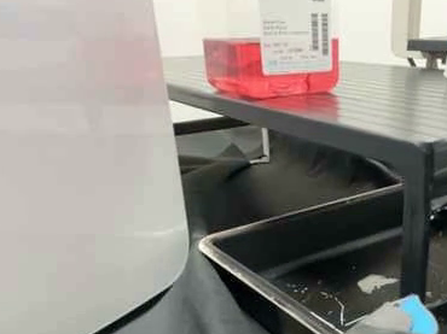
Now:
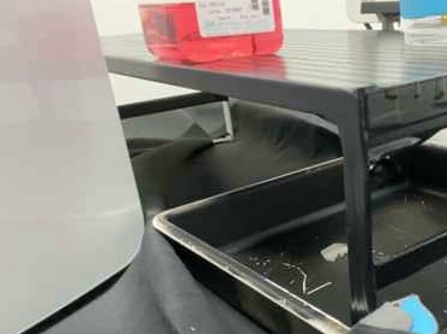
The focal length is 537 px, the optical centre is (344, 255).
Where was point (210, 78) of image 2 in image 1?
[270, 116]
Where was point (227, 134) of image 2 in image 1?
[264, 155]
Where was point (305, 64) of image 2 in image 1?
[359, 106]
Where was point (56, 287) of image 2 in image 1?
[104, 305]
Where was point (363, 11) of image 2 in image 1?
[408, 48]
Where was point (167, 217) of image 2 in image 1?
[213, 241]
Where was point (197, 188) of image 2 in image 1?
[236, 211]
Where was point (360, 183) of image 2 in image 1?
[419, 230]
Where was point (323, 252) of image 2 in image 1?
[360, 283]
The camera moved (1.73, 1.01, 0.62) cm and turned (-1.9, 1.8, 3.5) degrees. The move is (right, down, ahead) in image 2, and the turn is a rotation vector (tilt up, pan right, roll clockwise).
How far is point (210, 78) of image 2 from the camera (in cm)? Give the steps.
Match in image 1: (270, 116)
Lens distortion: small
Corrected for the turn = (270, 116) rotated by (1.9, -1.8, -3.5) degrees = (243, 101)
Disparity in x = 243 − 210 = 33 px
Pixels from centre = 243 − 344 = -101 px
Depth = (focal length × move right − pixels from centre × move ahead) / disparity = (537 × 1.73 − (-101) × 0.62) / 33 = (929.01 − (-62.62)) / 33 = 991.63 / 33 = 30.0 cm
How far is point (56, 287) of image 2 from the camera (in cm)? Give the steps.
Match in image 1: (104, 305)
Lens distortion: too large to triangulate
Estimated depth ≈ 35.3 cm
